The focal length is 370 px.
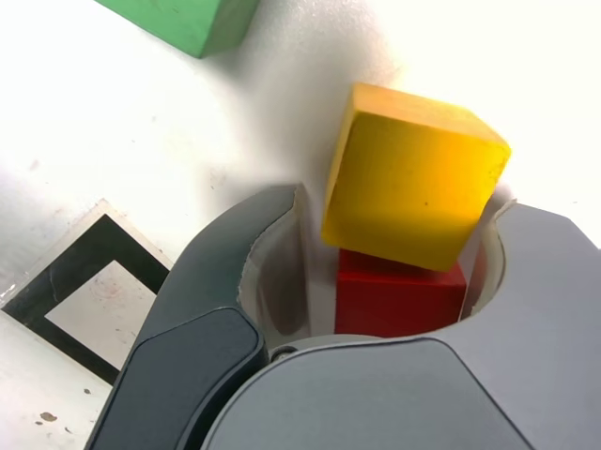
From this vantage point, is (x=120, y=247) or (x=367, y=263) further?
(x=120, y=247)

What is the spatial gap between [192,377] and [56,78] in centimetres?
12.6

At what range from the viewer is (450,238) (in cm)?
10.0

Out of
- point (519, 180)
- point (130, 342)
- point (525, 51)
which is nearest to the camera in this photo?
point (525, 51)

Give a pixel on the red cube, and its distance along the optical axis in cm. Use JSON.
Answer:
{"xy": [400, 298], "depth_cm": 11.3}

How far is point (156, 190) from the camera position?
0.498 ft

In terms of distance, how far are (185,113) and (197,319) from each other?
8.7 centimetres

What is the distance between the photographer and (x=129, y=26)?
12.0 centimetres

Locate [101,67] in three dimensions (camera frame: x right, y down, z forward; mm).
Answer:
(-69, -56, 128)

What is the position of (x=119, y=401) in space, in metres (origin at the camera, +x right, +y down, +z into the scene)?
(-0.030, 0.030, 0.062)

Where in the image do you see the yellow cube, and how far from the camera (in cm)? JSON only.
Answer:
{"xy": [413, 177], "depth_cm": 9.3}

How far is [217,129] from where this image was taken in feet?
0.444

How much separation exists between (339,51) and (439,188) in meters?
0.057

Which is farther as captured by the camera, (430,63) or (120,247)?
(120,247)

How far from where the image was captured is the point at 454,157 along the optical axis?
0.089 metres

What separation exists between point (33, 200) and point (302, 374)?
6.36 inches

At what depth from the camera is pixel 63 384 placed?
0.773 feet

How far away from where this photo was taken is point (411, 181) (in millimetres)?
94

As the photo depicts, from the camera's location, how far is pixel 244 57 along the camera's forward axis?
0.121 meters
